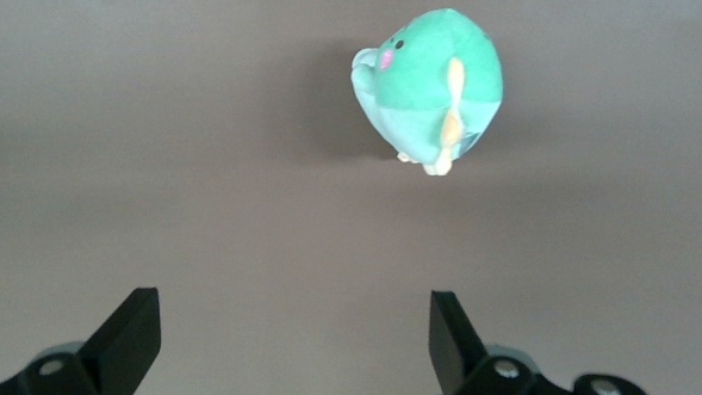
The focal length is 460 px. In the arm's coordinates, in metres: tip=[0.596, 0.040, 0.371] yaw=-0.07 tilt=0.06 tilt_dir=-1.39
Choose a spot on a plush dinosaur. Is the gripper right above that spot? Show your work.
Plush dinosaur: pixel (428, 90)
Going straight down, the gripper lands at: (311, 129)
Offset right in the image: about 0.091 m
Offset up in the image: about 0.059 m
Image right, in the arm's axes = (cos(yaw), sin(yaw)) = (cos(-0.07), sin(-0.07)) = (0.998, -0.070)
Image up, in the arm's axes = (-sin(yaw), cos(yaw)) = (0.070, 0.998)
Move = offset right * image right + offset up * image up = 0.091 * (0.998, -0.070) + 0.059 * (0.070, 0.998) = (0.095, 0.053) m
New position = tip + move = (0.596, 0.040) + (0.095, 0.053) = (0.691, 0.093) m
Distance to move = sqrt(0.095^2 + 0.053^2) = 0.109 m
Lined up (within 0.02 m)? 0.109 >= 0.02, so no
